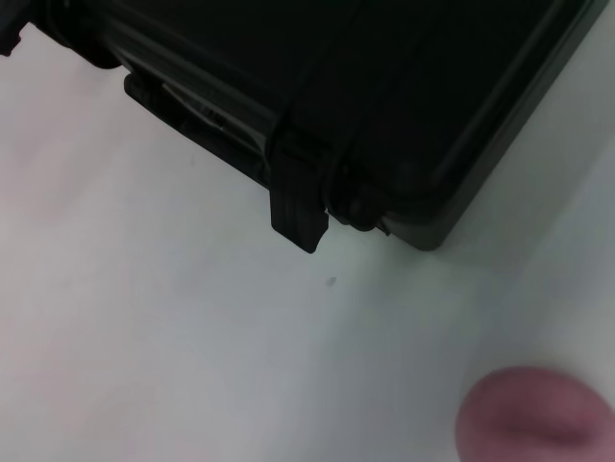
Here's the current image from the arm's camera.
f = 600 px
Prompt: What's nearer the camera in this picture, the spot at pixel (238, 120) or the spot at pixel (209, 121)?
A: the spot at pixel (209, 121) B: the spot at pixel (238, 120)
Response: B: the spot at pixel (238, 120)

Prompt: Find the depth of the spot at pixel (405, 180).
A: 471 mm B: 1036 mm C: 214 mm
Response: C: 214 mm

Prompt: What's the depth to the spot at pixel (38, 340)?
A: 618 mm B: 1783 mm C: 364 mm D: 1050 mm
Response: C: 364 mm

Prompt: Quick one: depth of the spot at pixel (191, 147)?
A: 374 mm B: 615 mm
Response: A: 374 mm

